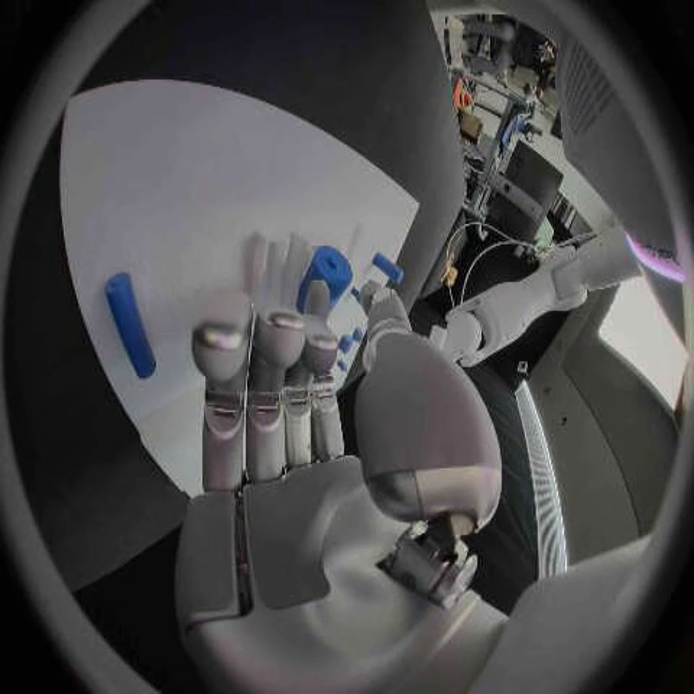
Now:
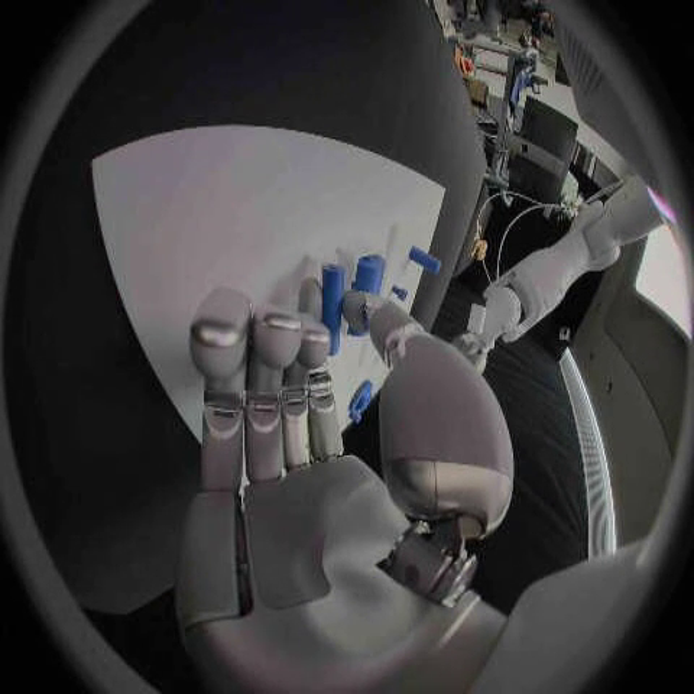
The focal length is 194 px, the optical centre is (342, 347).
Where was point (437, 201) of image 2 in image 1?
[410, 214]
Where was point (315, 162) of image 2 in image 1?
[282, 139]
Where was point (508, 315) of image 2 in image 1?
[468, 341]
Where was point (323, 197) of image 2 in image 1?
[285, 177]
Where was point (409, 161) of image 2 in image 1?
[385, 165]
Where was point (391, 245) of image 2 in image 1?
[354, 244]
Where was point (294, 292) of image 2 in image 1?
[242, 271]
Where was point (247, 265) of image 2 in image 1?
[194, 231]
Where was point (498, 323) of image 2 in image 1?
[457, 346]
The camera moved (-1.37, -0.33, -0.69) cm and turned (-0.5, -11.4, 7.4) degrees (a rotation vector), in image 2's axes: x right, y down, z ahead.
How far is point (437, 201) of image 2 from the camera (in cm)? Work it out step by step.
Match in image 1: (410, 214)
Lens distortion: too large to triangulate
Depth ≈ 25.6 cm
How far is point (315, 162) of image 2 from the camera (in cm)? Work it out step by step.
Match in image 1: (282, 139)
Lens distortion: too large to triangulate
Depth ≈ 10.1 cm
